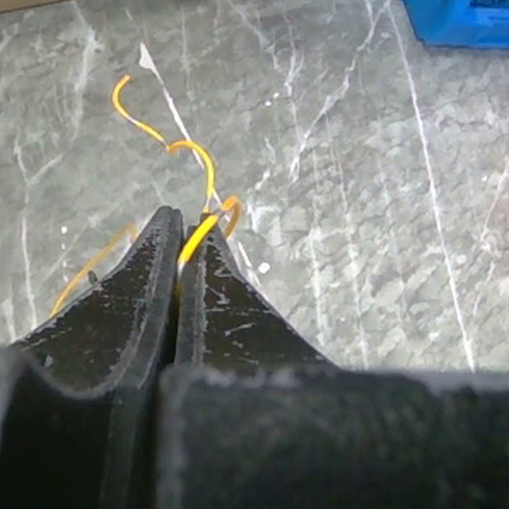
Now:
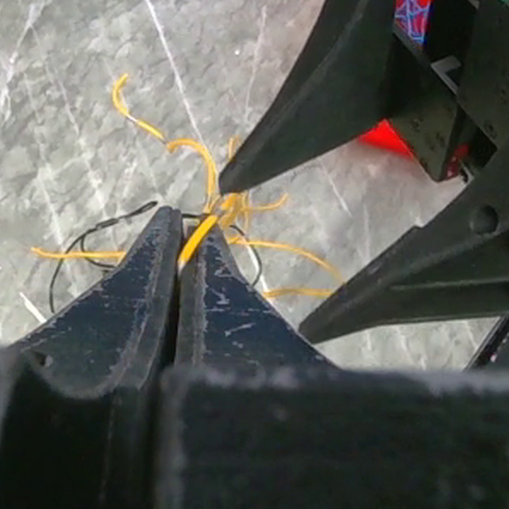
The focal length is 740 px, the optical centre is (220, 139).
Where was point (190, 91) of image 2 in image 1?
[440, 200]
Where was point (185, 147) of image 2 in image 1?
[428, 247]
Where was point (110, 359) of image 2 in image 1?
on the gripper
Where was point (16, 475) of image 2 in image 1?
on the gripper
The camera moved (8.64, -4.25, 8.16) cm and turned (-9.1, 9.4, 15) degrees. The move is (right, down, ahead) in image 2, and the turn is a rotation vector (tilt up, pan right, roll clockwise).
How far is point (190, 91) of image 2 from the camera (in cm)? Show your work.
In image 1: (440, 200)
Lens distortion: small
With the camera's turn undone = (440, 200) rotated by (9.1, -9.4, -15) degrees = (308, 41)
Disparity in x = 308 - 190 = 118 px
Pixels from centre = 308 - 220 = 88 px
Depth = (focal length * move right - pixels from centre * move ahead) / disparity = (740 * 8.64 - 88 * 8.16) / 118 = (6393.6 - 718.08) / 118 = 5675.52 / 118 = 48.1 cm
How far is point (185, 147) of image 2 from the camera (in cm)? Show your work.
In image 1: (428, 247)
Lens distortion: small
With the camera's turn undone = (428, 247) rotated by (9.1, -9.4, -15) degrees = (307, 88)
Disparity in x = 307 - 185 = 122 px
Pixels from centre = 307 - 220 = 87 px
Depth = (focal length * move right - pixels from centre * move ahead) / disparity = (740 * 8.64 - 87 * 8.16) / 122 = (6393.6 - 709.92) / 122 = 5683.68 / 122 = 46.6 cm
